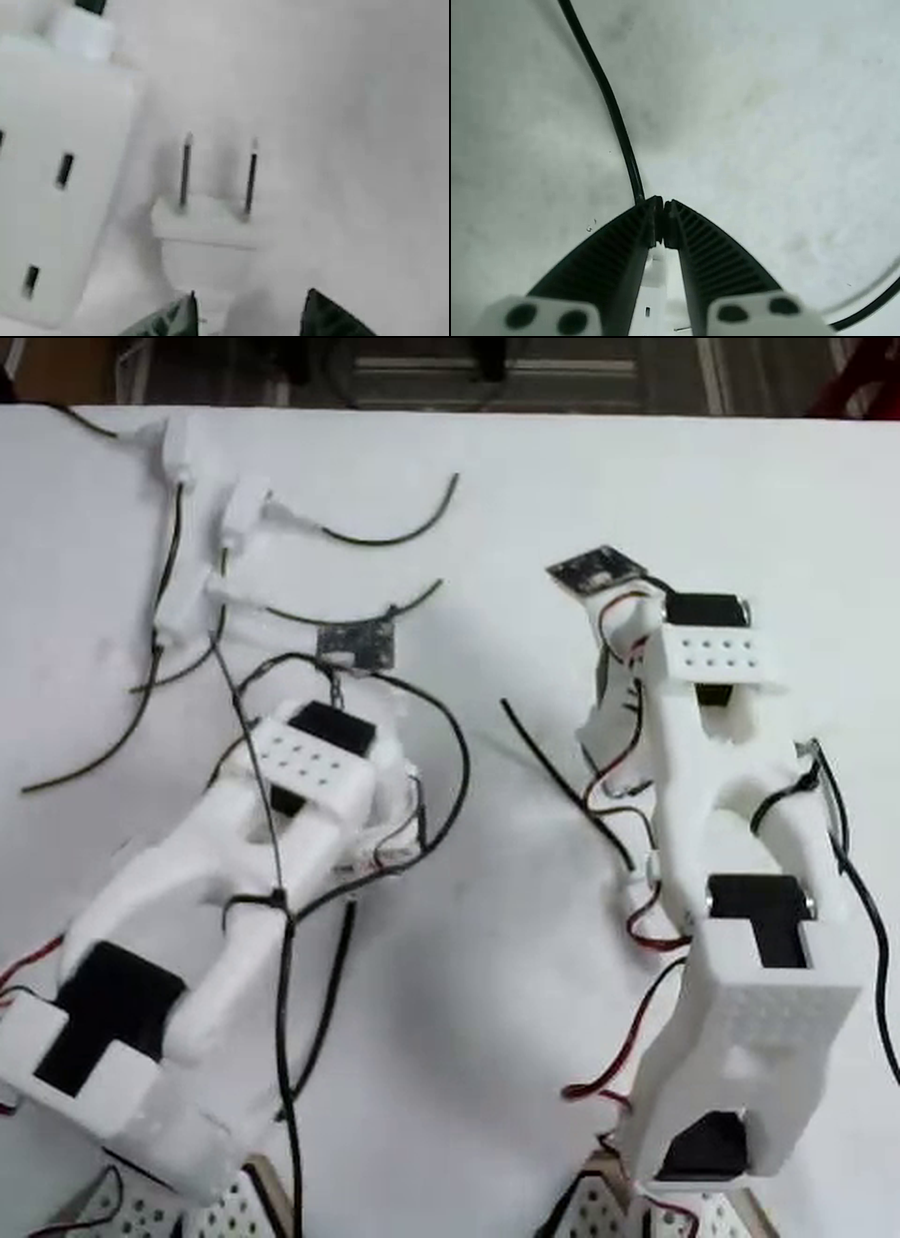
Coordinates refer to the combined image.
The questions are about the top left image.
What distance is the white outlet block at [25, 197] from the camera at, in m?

0.125 m

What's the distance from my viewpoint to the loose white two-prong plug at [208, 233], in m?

0.129 m

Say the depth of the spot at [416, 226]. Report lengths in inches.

5.3 in

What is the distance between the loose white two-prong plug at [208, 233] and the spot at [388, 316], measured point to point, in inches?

1.9 in

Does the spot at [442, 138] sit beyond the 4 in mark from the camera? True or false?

True

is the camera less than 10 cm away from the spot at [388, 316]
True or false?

False

